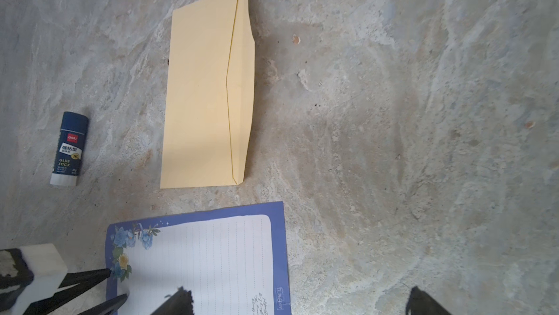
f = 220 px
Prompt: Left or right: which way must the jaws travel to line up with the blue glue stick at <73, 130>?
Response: left

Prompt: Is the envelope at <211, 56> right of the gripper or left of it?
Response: left

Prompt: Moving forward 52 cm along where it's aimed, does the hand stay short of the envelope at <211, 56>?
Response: Nope.

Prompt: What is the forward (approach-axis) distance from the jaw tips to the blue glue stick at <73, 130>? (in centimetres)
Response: 24.9

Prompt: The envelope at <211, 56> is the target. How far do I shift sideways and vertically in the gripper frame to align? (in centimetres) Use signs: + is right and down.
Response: (-10.1, -9.0)

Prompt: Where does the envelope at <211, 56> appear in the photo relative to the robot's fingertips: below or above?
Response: Above.

